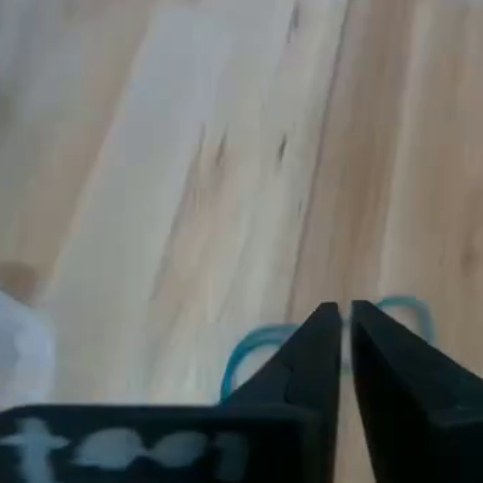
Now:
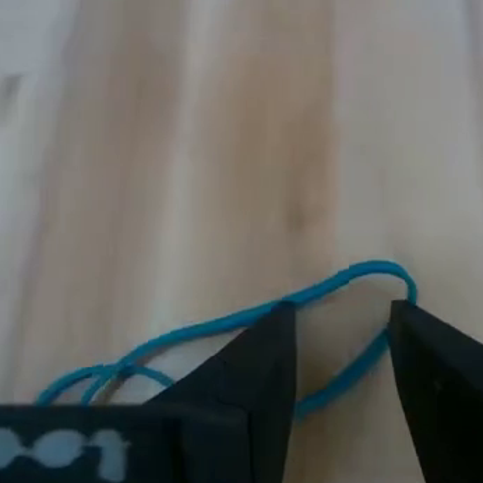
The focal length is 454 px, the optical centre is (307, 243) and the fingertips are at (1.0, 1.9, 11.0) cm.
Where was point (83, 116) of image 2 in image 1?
[329, 170]
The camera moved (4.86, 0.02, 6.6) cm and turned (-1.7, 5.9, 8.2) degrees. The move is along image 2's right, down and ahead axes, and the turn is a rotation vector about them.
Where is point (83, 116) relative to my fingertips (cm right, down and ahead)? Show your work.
Match in image 1: (329, 170)
Lens distortion: small
Without the rotation = (329, 170) rotated by (1.7, -5.9, -8.2) degrees = (271, 157)
Parallax in x = 271 - 83 = 188 px
Pixels from centre = 271 - 307 = -36 px
Depth = (focal length × move right - pixels from centre × move ahead) / parallax = (454 × 4.86 - (-36) × 6.6) / 188 = (2206.44 - (-237.6)) / 188 = 2444.04 / 188 = 13.0 cm
Right of the camera = (x - centre x) × depth / focal length = (83 - 307) × 13.0 / 454 = -6.4 cm
Down from the camera = (y - centre y) × depth / focal length = (116 - 243) × 13.0 / 454 = -3.6 cm
Offset = (right, down, depth) - fingertips = (-6.4, -3.6, 13.0) - (1.0, 1.9, 11.0) = (-7.4, -5.5, 2.0) cm
Is that point where the fingertips would close? no
